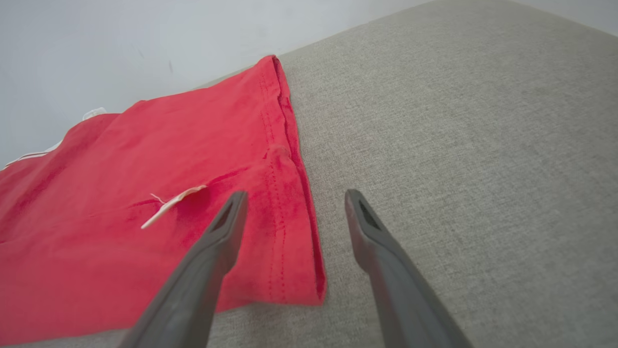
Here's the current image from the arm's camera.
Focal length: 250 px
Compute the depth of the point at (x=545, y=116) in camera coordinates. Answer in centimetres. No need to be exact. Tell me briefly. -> The range from the camera to the point at (x=545, y=116) is 14 centimetres.
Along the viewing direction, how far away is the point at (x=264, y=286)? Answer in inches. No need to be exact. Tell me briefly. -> The camera is separated from the point at (x=264, y=286) by 4 inches.
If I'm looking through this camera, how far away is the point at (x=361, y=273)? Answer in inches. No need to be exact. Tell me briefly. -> The z-distance from the camera to the point at (x=361, y=273) is 4 inches.
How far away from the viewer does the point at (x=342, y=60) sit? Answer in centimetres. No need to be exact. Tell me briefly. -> Seen from the camera, the point at (x=342, y=60) lies at a depth of 25 centimetres.
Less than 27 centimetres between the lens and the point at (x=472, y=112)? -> yep
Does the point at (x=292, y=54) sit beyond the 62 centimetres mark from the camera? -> nope
